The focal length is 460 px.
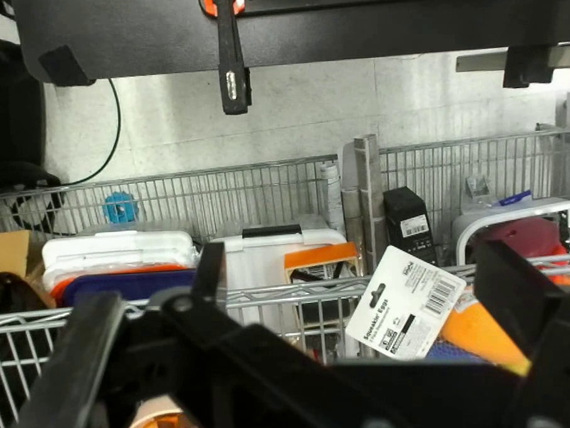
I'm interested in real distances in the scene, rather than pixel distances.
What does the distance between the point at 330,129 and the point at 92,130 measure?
57.0cm

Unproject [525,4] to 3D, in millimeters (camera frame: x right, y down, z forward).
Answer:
(177, -154, 344)

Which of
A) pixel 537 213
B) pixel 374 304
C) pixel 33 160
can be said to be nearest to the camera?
pixel 374 304

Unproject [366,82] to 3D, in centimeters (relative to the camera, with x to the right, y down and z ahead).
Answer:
(19.1, -30.8, 108.5)

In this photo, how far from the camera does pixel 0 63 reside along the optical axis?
856mm

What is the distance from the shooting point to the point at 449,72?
3.558ft

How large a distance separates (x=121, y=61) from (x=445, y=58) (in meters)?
0.908

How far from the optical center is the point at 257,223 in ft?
3.790

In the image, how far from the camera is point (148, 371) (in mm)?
108

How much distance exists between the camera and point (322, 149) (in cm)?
112.8

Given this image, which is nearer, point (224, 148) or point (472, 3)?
point (472, 3)

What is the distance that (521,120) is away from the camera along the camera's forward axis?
1.120 metres

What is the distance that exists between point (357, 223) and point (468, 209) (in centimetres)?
23.5

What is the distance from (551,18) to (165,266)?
2.341 ft

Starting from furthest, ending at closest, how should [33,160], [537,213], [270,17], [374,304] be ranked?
[33,160], [537,213], [374,304], [270,17]

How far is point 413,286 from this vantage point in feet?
1.436

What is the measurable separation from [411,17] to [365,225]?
69.1 centimetres

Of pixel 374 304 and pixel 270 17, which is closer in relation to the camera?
pixel 270 17

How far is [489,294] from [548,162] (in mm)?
1102

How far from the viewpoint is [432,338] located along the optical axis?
43.9cm

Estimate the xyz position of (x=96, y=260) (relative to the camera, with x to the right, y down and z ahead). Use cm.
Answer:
(-36.2, 9.0, 87.3)

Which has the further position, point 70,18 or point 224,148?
point 224,148

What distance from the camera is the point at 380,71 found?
3.538 feet
